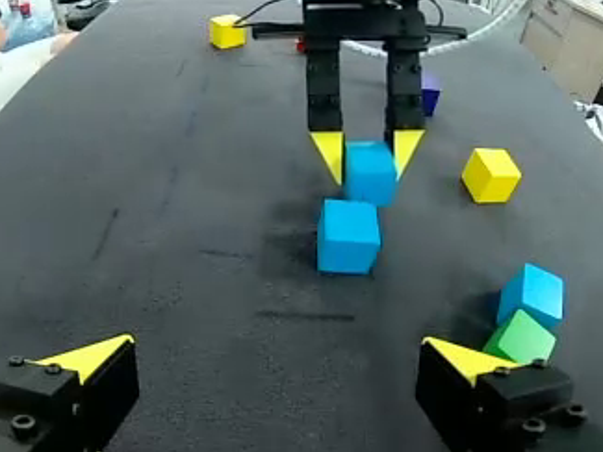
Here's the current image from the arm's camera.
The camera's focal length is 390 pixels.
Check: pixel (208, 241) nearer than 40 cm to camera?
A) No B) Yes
B
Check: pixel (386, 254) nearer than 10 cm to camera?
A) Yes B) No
B
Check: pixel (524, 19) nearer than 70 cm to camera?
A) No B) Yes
A
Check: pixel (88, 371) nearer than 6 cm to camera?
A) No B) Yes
A
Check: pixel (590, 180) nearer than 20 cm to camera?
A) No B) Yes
A
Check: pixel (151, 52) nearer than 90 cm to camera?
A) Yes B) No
A
